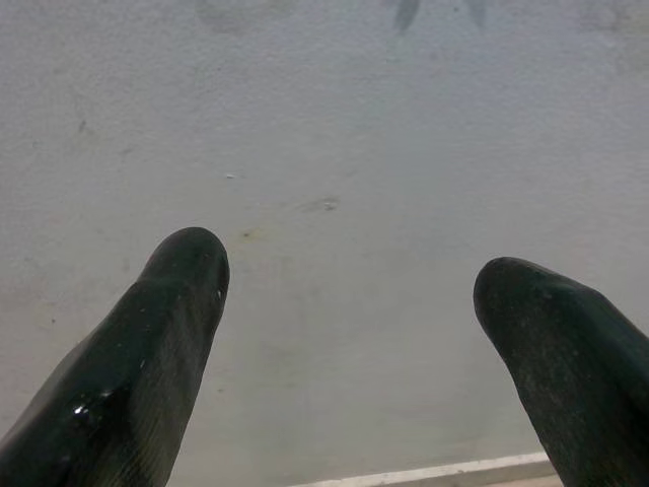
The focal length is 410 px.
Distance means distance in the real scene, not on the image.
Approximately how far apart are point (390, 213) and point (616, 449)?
31.6 centimetres

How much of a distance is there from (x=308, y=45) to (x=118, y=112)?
5.50 inches

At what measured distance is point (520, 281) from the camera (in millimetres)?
87

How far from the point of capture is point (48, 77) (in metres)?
0.266

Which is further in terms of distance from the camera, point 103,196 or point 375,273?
point 375,273

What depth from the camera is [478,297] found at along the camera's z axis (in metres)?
0.105

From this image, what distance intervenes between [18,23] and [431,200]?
31.5 centimetres

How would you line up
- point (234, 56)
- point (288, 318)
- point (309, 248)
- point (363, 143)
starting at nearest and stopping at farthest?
point (234, 56), point (363, 143), point (309, 248), point (288, 318)

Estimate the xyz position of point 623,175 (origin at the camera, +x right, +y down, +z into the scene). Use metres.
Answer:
(0.267, -0.062, 0.372)

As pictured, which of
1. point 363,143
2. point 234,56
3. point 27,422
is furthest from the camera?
point 363,143

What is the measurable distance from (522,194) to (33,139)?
394 millimetres

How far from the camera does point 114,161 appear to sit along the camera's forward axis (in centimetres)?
30.9

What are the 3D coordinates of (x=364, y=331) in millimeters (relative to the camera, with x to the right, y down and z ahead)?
(41, 100, 474)

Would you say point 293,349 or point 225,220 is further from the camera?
point 293,349

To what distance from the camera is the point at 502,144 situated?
1.109ft

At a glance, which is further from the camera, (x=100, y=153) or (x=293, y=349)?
(x=293, y=349)

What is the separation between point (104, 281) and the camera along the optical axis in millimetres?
384

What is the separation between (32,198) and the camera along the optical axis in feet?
1.051

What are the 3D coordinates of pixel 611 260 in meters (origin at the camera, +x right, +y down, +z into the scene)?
(0.305, 0.018, 0.443)

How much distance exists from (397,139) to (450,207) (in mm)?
90

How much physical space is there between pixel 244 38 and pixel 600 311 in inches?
10.35

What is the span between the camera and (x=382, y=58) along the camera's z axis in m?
0.284

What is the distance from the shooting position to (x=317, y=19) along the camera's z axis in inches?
10.37
